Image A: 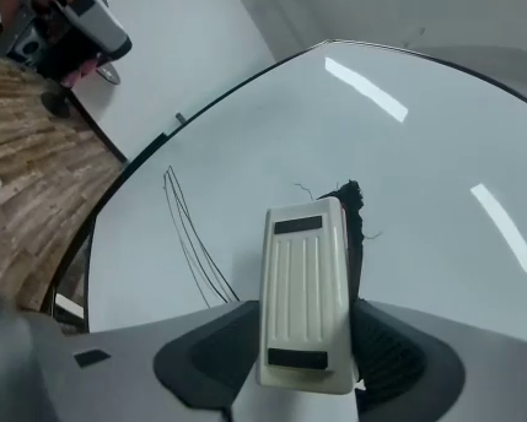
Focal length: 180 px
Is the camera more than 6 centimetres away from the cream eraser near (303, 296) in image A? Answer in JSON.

{"answer": true}

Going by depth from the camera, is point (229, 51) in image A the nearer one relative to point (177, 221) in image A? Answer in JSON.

{"answer": false}

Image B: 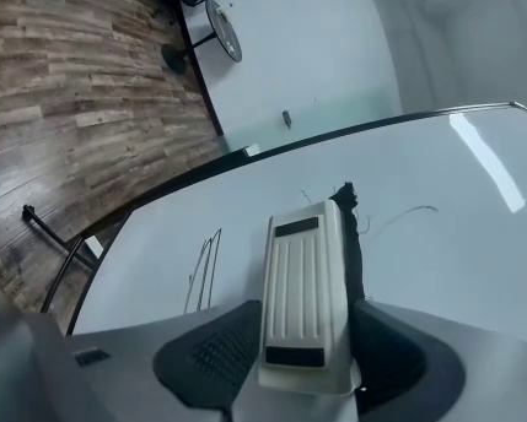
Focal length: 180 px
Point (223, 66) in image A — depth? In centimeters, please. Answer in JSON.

{"answer_cm": 206.8}

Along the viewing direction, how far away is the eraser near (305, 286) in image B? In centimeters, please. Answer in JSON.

{"answer_cm": 9.3}

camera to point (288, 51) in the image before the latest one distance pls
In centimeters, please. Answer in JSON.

{"answer_cm": 214.7}

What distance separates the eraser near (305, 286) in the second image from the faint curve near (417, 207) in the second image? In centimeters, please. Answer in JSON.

{"answer_cm": 11.7}

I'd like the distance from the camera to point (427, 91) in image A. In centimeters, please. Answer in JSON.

{"answer_cm": 18.3}

